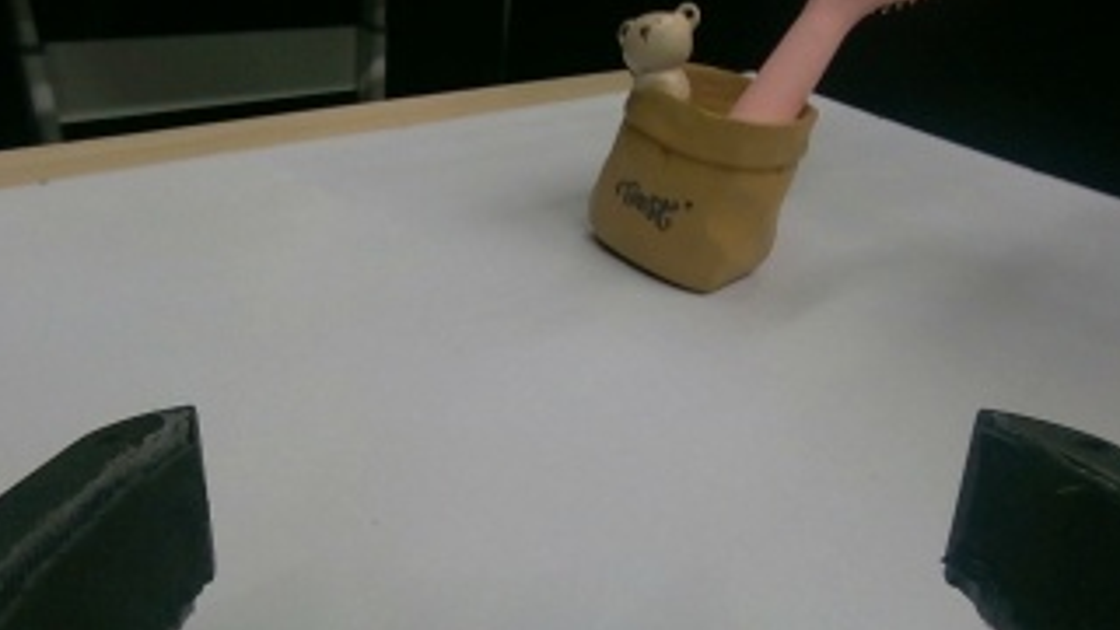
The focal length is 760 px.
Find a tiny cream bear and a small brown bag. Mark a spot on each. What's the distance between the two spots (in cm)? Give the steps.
Tiny cream bear: at (652, 33), depth: about 30.2 cm
Small brown bag: at (698, 166), depth: about 30.5 cm
Gap across the image: about 5.6 cm
Depth gap = 30.5 - 30.2 = 0.3 cm
Total distance = sqrt(gap across the image^2 + depth gap^2) = sqrt(5.6^2 + 0.3^2) = 5.6 cm
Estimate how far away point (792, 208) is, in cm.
44.5
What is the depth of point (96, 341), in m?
0.254
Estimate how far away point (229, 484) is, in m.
0.211
